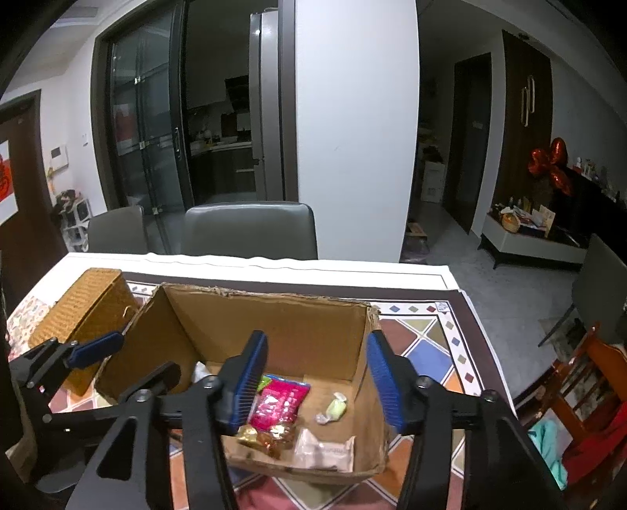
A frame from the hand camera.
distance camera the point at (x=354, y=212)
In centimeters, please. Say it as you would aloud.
one hundred twenty-six centimetres
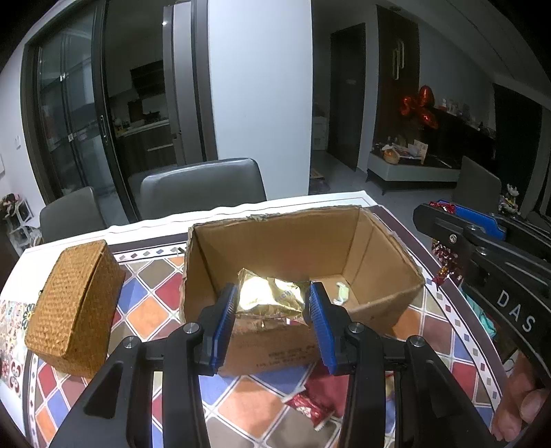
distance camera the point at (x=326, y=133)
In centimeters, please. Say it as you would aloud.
three hundred fourteen centimetres
